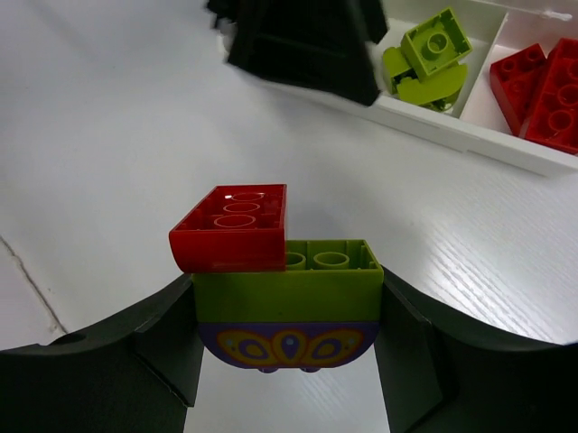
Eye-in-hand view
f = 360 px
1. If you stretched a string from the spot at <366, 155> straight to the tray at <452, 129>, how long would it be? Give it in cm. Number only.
8.2
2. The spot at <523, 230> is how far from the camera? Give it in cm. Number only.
25.5
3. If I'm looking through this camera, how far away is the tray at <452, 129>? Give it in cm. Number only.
21.9
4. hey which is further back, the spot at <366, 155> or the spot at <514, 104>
spot at <366, 155>
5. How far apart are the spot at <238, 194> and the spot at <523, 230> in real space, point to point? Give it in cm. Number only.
21.9
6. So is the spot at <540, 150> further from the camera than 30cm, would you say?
no
